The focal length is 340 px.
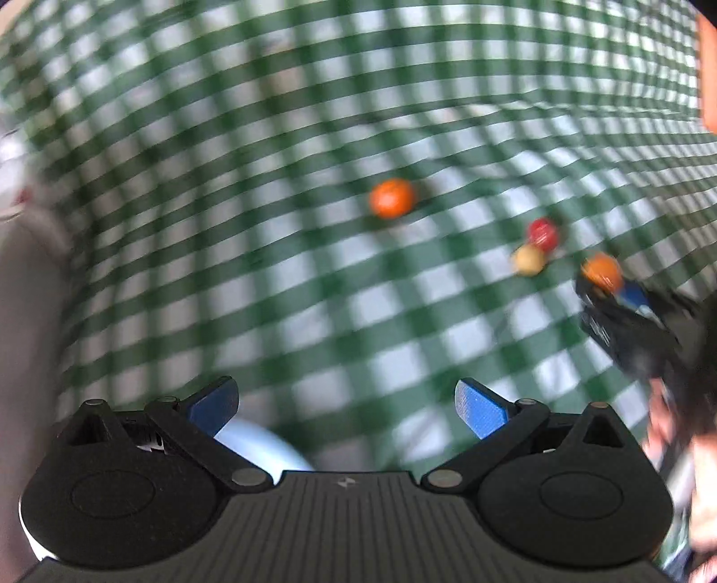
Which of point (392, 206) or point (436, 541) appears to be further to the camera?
point (392, 206)

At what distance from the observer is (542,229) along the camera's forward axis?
0.264 metres

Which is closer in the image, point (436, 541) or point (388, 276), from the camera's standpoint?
point (436, 541)

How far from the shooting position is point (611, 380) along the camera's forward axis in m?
0.206

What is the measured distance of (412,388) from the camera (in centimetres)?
23.2

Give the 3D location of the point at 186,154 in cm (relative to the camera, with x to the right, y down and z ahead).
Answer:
(-21.2, -18.9, 37.0)

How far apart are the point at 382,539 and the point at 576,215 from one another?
35.7 cm

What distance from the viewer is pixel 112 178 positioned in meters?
0.352

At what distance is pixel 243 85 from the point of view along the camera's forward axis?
1.101ft

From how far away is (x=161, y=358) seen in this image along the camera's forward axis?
0.265 m

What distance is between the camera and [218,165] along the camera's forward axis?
382mm

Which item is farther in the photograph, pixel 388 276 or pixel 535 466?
pixel 388 276

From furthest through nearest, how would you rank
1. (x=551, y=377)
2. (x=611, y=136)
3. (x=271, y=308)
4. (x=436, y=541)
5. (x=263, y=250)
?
1. (x=611, y=136)
2. (x=263, y=250)
3. (x=271, y=308)
4. (x=551, y=377)
5. (x=436, y=541)

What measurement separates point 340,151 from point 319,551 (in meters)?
0.387

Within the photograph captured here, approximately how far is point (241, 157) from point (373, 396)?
0.330m

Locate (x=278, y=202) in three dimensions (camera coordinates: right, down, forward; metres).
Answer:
(-0.075, -0.103, 0.339)

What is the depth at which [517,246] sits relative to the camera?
27.7cm

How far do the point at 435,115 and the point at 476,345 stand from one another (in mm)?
306

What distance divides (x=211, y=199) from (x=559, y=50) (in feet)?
1.859

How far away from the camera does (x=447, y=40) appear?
33.3cm

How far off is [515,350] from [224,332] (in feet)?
0.785

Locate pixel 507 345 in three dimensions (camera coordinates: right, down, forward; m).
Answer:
(0.123, 0.036, 0.238)

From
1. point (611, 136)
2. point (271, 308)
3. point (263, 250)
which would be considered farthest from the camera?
point (611, 136)
